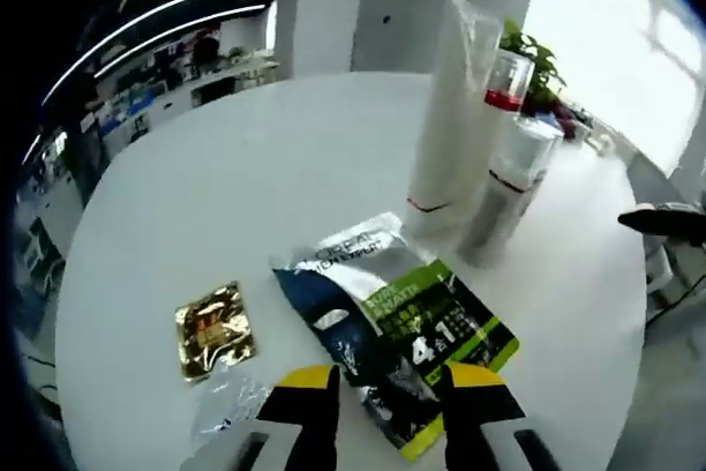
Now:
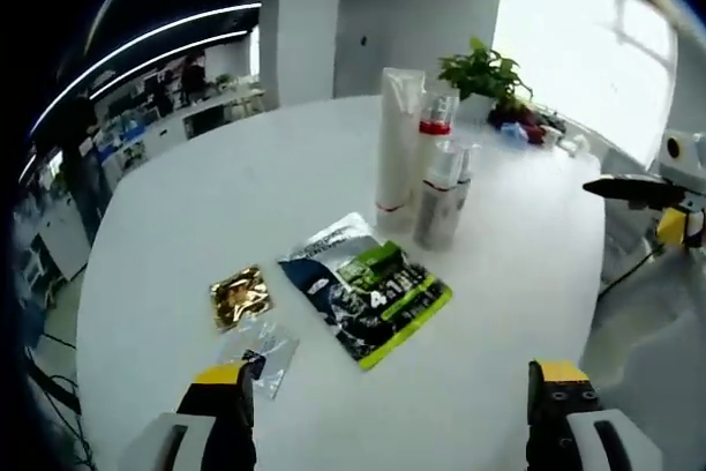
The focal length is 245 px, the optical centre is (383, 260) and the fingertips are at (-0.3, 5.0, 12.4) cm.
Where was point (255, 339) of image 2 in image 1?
[234, 405]
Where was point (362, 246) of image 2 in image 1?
[399, 263]
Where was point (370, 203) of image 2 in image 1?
[400, 196]
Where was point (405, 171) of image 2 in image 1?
[459, 157]
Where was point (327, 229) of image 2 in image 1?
[348, 230]
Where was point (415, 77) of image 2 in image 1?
[491, 23]
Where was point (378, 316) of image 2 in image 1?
[423, 379]
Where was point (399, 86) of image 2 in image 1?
[469, 30]
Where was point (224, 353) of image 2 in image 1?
[197, 420]
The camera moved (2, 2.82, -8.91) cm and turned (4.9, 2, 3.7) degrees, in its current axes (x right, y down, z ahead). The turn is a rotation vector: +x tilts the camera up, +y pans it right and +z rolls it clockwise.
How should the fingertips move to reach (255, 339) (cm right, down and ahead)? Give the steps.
In image 1: (234, 405)
Lens distortion: too large to triangulate
Depth ≈ 18.8 cm
Right of the camera ≈ -11.3 cm
Down from the camera ≈ 7.0 cm
From the fingertips = (right, down, depth) − fingertips = (-11.3, 7.0, 18.8) − (-0.3, 5.0, 12.4) = (-11.0, 2.0, 6.4) cm
Between the fingers? no
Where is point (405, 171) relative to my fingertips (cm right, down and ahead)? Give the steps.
In image 1: (459, 157)
Lens distortion: too large to triangulate
Depth ≈ 24.3 cm
Right of the camera ≈ 2.3 cm
Down from the camera ≈ -9.3 cm
From the fingertips = (right, down, depth) − fingertips = (2.3, -9.3, 24.3) − (-0.3, 5.0, 12.4) = (2.6, -14.3, 11.9) cm
Between the fingers? no
